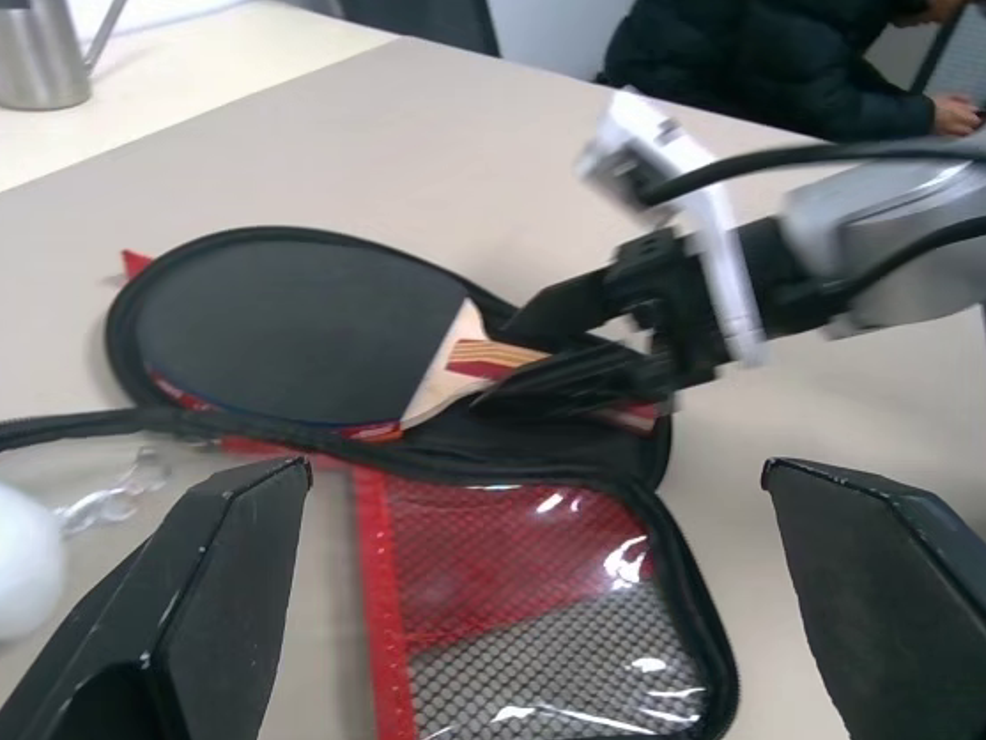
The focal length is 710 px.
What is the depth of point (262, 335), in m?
0.33
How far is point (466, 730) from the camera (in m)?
0.21
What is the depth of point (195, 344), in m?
0.32
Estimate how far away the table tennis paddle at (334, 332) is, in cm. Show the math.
Actual size ≈ 19.3 cm
Opposite edges: (125, 291), (515, 369)
Apparent size = √((515 - 125)² + (369 - 291)²) = 398 px
Depth = focal length × actual size / apparent size = 710 × 19.3 / 398 = 34.4 cm
